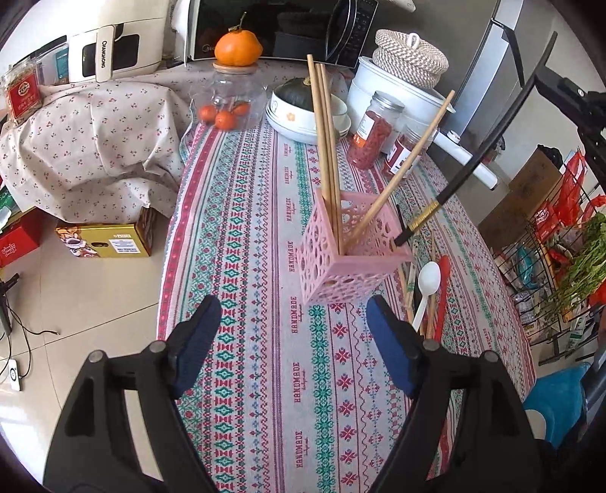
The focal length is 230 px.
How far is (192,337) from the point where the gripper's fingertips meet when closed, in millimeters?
65

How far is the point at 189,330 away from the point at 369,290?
19.2 cm

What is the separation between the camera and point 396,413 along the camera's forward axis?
0.587ft

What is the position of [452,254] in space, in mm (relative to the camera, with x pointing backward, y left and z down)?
(-343, -282, 28)

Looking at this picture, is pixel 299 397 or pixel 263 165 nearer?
pixel 299 397

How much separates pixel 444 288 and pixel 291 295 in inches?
9.10

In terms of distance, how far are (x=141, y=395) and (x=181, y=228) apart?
239mm

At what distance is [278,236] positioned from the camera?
285 mm

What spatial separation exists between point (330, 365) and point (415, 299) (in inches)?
5.87

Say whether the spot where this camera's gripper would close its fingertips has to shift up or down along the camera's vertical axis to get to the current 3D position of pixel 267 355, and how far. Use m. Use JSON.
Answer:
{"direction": "down", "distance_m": 0.076}

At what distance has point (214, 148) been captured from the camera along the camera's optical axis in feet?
1.16

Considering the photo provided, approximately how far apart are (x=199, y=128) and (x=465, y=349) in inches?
23.08

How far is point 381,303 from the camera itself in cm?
10.1

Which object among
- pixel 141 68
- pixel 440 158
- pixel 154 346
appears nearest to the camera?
pixel 154 346

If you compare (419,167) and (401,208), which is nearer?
(401,208)

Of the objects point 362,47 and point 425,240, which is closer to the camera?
point 425,240

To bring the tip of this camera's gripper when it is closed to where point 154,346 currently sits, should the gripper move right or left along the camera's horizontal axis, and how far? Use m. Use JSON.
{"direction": "left", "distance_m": 0.051}

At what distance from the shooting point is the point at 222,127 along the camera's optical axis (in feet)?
1.25

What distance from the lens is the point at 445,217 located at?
1.322 ft

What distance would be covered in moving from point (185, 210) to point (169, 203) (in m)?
0.33

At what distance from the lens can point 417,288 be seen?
28.2cm

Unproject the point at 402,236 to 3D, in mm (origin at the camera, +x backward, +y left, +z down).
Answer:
(-185, -94, -2)

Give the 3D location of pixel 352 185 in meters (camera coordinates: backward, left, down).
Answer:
(-0.380, -0.102, -0.091)

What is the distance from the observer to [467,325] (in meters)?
0.26

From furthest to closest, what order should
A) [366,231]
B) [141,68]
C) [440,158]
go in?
[440,158]
[141,68]
[366,231]

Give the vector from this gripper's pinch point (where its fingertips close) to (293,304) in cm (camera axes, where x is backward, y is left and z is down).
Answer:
(-10.8, -0.1, 3.4)

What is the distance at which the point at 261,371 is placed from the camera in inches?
7.47
